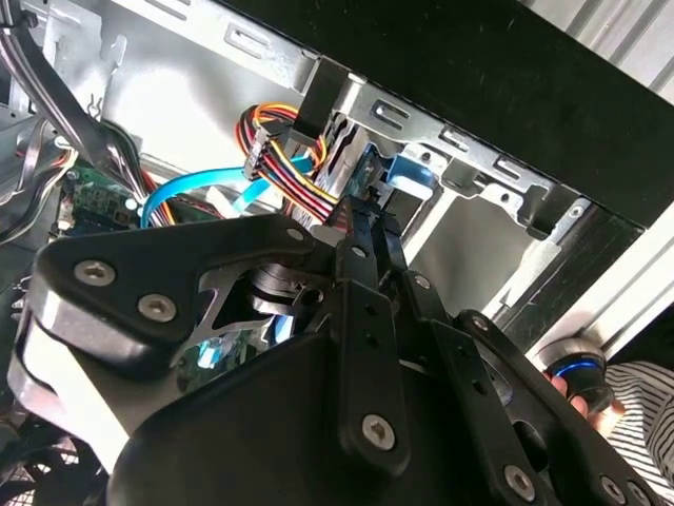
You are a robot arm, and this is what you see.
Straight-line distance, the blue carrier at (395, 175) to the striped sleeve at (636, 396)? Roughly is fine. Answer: The actual distance between the blue carrier at (395, 175) and the striped sleeve at (636, 396) is close to 78 centimetres.
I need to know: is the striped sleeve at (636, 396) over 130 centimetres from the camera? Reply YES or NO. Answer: NO
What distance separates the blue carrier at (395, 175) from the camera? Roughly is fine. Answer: The blue carrier at (395, 175) lies at roughly 15 centimetres from the camera.
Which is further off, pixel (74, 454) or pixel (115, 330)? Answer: Comparing pixel (74, 454) with pixel (115, 330), the object at greater depth is pixel (74, 454).
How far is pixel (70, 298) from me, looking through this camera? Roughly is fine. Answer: The distance from the camera to pixel (70, 298) is 6 centimetres.
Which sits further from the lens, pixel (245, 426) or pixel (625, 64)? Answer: In this photo, of pixel (625, 64) and pixel (245, 426), the more distant one is pixel (625, 64).
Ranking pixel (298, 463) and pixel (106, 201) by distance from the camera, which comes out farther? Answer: Given pixel (298, 463) and pixel (106, 201), the farther one from the lens is pixel (106, 201).
